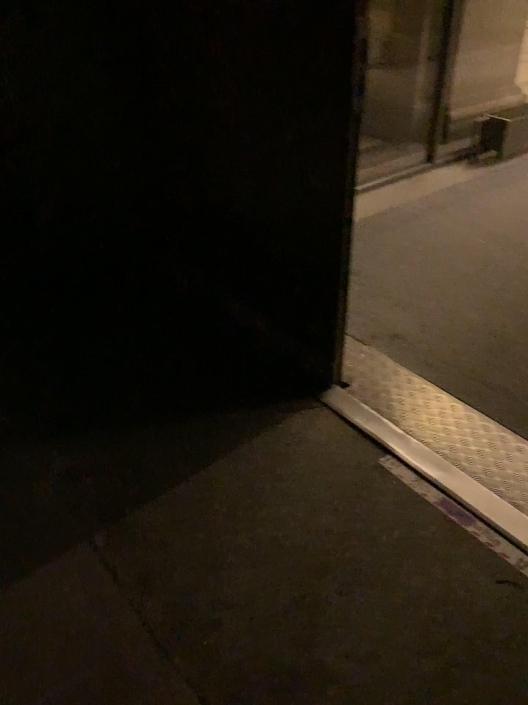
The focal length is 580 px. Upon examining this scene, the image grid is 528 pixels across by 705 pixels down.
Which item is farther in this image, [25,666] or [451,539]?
[451,539]

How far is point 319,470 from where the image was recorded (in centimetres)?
168

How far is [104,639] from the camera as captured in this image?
1302 mm

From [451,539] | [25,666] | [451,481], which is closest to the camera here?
[25,666]

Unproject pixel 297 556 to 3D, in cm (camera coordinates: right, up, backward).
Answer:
(8, -52, -145)

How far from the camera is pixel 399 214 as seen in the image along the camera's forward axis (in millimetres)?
3287

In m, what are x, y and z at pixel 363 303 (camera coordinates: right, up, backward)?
(0.43, 0.18, -2.53)

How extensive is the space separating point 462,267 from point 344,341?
90cm

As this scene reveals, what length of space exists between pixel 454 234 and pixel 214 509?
2.14 metres

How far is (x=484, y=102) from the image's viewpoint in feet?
15.7

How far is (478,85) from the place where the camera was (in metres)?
4.70

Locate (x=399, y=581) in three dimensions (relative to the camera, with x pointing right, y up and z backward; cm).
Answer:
(32, -56, -138)

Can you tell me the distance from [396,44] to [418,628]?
13.7 ft

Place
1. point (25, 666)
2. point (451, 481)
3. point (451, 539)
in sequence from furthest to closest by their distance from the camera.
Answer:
point (451, 481) > point (451, 539) > point (25, 666)

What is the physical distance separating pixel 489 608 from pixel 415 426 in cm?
62

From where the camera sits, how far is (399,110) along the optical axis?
444 cm

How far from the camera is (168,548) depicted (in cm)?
148

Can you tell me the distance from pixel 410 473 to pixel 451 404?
0.41 m

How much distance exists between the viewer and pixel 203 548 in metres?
1.48

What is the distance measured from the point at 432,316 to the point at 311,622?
1470 mm

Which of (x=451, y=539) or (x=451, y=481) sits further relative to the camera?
(x=451, y=481)

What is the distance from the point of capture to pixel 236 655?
1.26 metres
